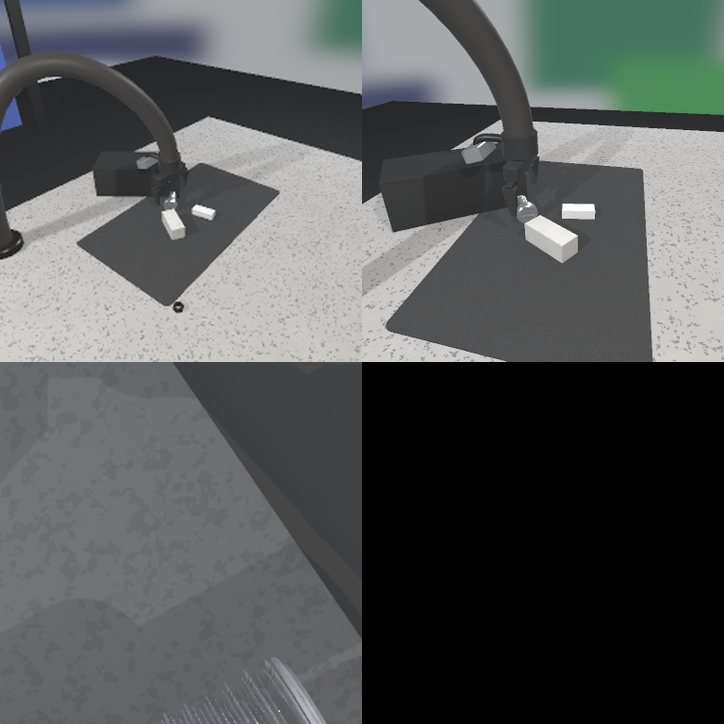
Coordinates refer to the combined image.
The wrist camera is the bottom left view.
Prompt: How far is the point at 221,528 from where the picture was taken (mm)?
Response: 125

Prompt: Please compute the straight-line distance between the point at 167,551 and the point at 221,528. Report lengths in mm.
Response: 9

Prompt: Guess how far the point at 106,609 is from the lens. Report lengths in mm.
Response: 125

